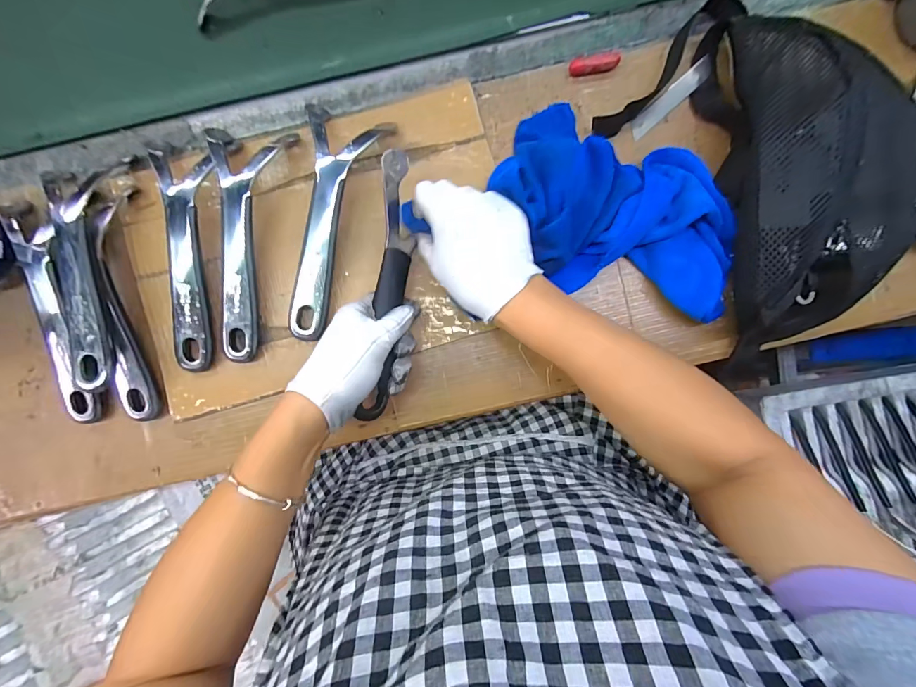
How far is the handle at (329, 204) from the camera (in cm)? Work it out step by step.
Opposite edges: (366, 130), (311, 341)
Physical span across the view ≈ 20.6 cm
Apparent span = sqrt((366 - 311)^2 + (341 - 130)^2) = 218 px
Focal length ≈ 390 px
Distance from the camera = focal length * physical span / apparent span = 390 * 20.6 / 218 = 36.9 cm
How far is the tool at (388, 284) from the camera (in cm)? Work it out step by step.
Opposite edges: (404, 151), (374, 419)
Physical span across the view ≈ 24.0 cm
Apparent span = sqrt((404 - 374)^2 + (419 - 151)^2) = 270 px
Distance from the camera = focal length * physical span / apparent span = 390 * 24.0 / 270 = 34.7 cm
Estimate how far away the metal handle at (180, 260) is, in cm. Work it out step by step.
Opposite edges: (162, 151), (192, 371)
Physical span across the view ≈ 20.8 cm
Apparent span = sqrt((192 - 162)^2 + (371 - 151)^2) = 222 px
Distance from the camera = focal length * physical span / apparent span = 390 * 20.8 / 222 = 36.5 cm
